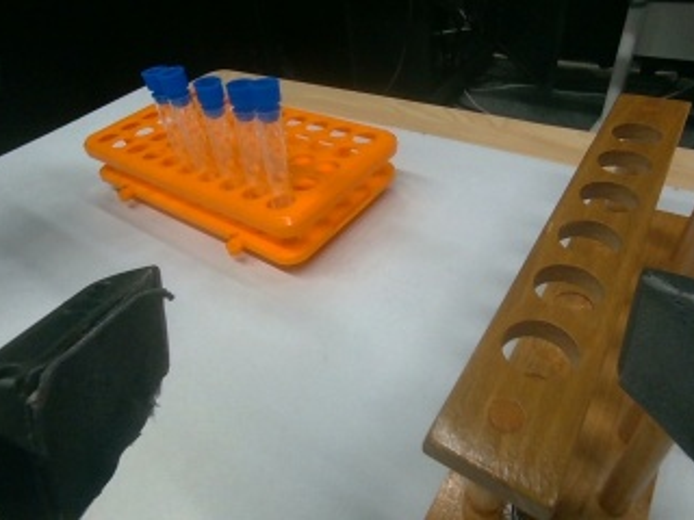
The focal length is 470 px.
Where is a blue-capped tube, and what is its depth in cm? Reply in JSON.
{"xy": [265, 85], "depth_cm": 24.1}
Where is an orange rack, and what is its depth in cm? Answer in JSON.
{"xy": [339, 150], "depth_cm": 33.2}
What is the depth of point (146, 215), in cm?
38.5
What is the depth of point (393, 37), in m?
1.537
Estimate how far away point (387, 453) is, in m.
0.213
